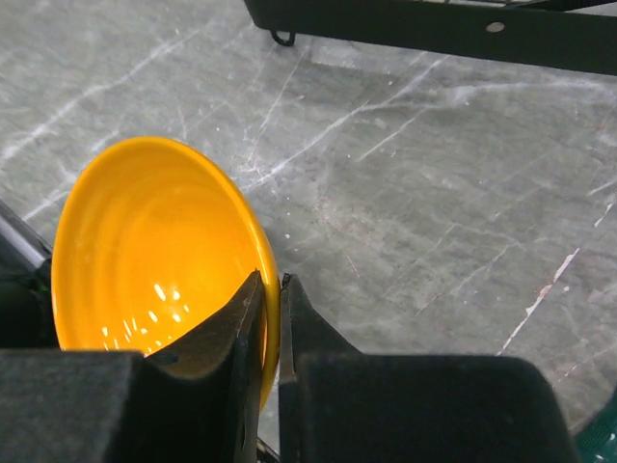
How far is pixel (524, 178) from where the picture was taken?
0.27 m
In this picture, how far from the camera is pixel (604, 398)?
0.25 m
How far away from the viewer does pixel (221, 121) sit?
0.30 m
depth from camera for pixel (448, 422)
0.03 m
